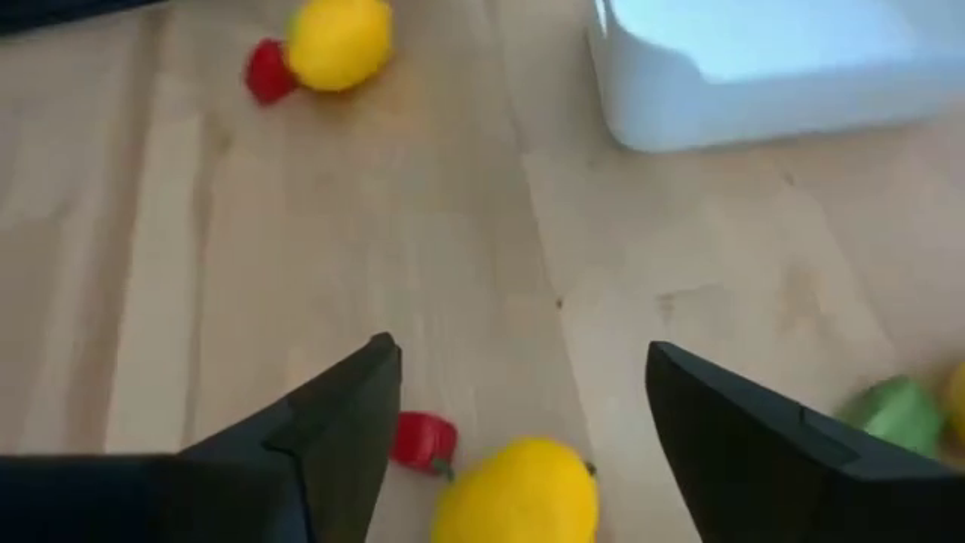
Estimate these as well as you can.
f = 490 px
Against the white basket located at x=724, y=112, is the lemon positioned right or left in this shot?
left
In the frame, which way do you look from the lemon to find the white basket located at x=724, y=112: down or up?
up
